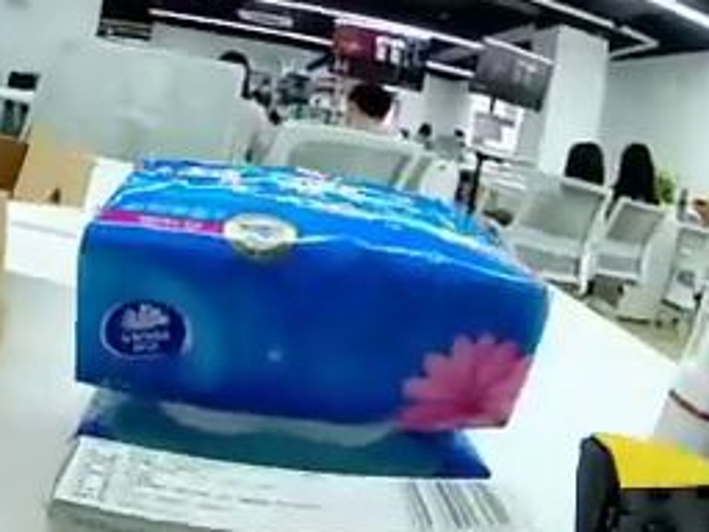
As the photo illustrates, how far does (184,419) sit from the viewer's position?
167 mm

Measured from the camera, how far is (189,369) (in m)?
0.156

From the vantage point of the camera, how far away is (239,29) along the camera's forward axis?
406.6 centimetres

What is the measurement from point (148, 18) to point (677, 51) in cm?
482.7

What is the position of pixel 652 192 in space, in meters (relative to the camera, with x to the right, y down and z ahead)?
(1.824, -0.367, 3.198)

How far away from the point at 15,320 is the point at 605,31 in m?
5.503

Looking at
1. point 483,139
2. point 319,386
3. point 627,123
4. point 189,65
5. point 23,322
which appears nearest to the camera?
point 319,386

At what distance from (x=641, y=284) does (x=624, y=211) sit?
55.7 centimetres

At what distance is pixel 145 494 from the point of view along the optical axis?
117 mm

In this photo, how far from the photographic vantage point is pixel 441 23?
467.9 centimetres

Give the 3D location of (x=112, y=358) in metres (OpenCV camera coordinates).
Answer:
(-0.066, 0.027, 0.151)

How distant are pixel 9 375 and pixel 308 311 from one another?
0.190 meters

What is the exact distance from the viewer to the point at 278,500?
0.423ft

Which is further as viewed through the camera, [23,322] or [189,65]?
[189,65]

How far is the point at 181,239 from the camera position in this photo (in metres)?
0.146

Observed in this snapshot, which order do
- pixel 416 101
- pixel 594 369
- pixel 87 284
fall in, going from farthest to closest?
pixel 416 101 > pixel 594 369 > pixel 87 284

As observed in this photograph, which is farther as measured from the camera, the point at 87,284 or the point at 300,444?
the point at 300,444

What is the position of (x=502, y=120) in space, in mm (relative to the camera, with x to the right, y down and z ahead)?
(1010, -926, 3722)

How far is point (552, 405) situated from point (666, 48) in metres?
5.656

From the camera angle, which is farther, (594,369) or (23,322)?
(594,369)

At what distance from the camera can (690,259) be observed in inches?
142.92

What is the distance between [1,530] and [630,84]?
6.004 m

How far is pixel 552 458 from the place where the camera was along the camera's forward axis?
0.305 m
